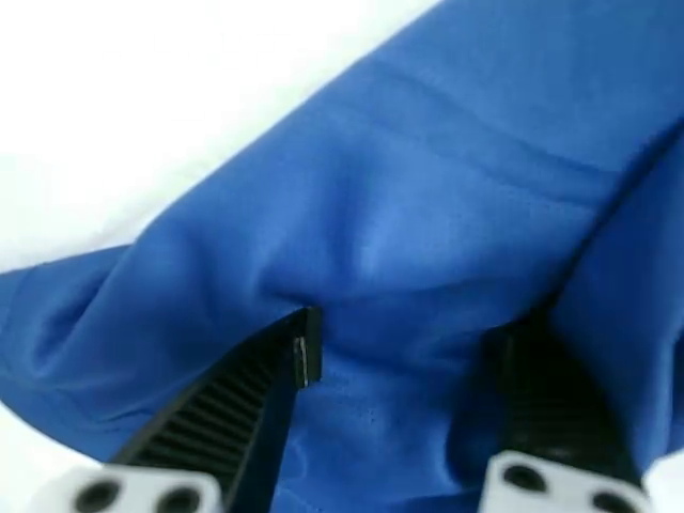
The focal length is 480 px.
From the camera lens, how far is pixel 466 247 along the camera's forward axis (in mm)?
101

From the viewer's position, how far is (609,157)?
93 millimetres

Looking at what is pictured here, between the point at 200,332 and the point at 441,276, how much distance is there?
0.058 meters

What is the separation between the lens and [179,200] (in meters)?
0.103

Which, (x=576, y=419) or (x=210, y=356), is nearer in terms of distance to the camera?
(x=576, y=419)

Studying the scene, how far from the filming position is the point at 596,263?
99 millimetres

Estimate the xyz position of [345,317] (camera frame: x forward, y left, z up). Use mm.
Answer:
(113, -4, -16)

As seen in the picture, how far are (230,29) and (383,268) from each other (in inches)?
2.15

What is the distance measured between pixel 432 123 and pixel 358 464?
0.095 metres

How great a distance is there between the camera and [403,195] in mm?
96

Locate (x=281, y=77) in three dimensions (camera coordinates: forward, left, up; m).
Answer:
(0.094, 0.009, 0.033)

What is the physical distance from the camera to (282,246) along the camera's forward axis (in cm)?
10.3

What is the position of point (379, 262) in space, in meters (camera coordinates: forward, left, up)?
(0.101, -0.010, -0.003)

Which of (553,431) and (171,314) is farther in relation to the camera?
(171,314)

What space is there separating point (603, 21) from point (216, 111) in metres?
0.071

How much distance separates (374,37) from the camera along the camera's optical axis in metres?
0.091

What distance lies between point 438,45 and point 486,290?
0.053 m

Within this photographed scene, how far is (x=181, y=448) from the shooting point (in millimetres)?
80

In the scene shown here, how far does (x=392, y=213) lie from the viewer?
9.7 centimetres

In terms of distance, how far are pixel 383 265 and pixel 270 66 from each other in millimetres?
45

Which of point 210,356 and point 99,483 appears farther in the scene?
point 210,356
